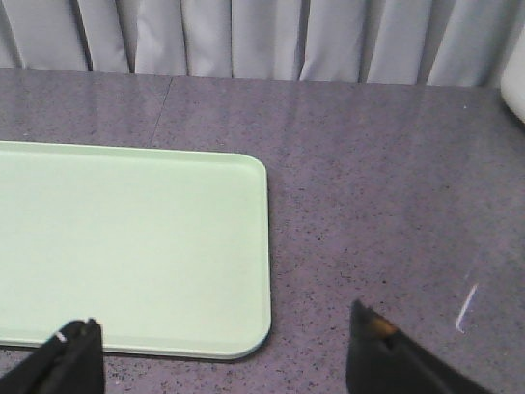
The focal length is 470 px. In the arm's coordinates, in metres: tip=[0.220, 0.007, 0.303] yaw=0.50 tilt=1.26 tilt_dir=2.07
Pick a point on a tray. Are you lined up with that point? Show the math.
Tray: at (33, 237)
Where the gripper would land if lowered vertically: below the image
Gap right in the image ≈ -0.171 m
Gap up in the image ≈ 0.260 m
Image right, in the arm's axes = (cos(yaw), sin(yaw)) = (cos(0.50), sin(0.50)) = (0.878, 0.479)
Image up, in the arm's axes = (-sin(yaw), cos(yaw)) = (-0.479, 0.878)
Move = gap right × image right + gap up × image up = -0.171 × (0.878, 0.479) + 0.260 × (-0.479, 0.878) = (-0.275, 0.146) m
New position = tip + move = (0.220, 0.007) + (-0.275, 0.146) = (-0.055, 0.153) m
Distance to move = √((-0.275)² + 0.146²) = 0.311 m
Lined up (within 0.02 m)? 0.311 ≥ 0.02, so no
